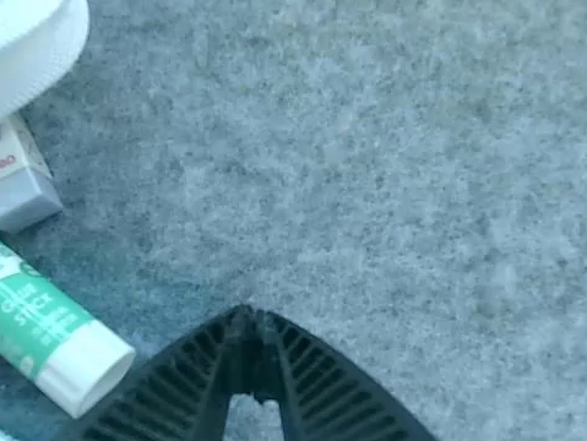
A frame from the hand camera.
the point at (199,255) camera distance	6 in
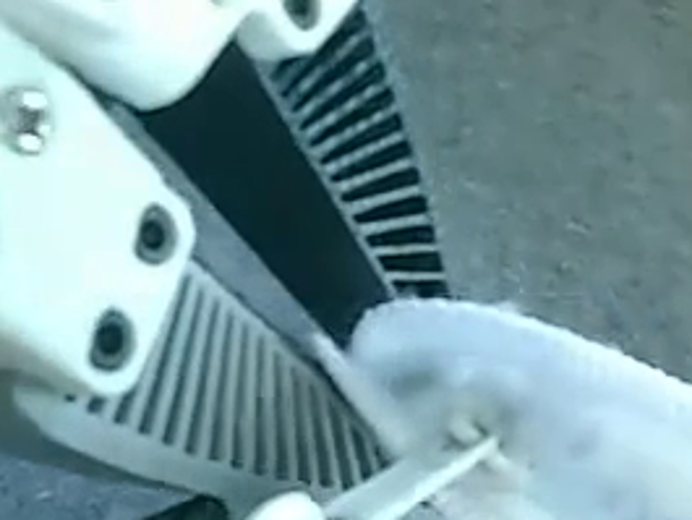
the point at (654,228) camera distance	17 in
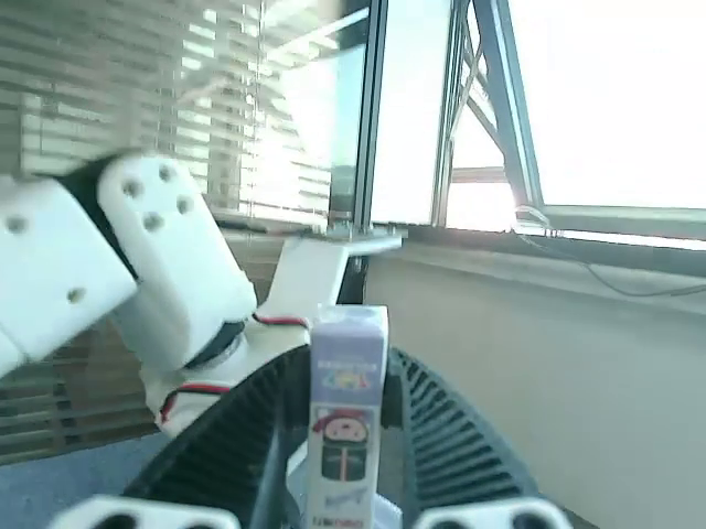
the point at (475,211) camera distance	49 in
